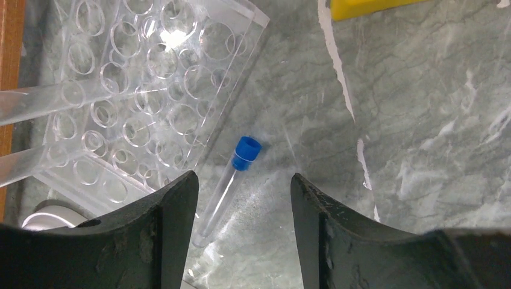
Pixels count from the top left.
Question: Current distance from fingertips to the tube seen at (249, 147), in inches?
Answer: 0.7 in

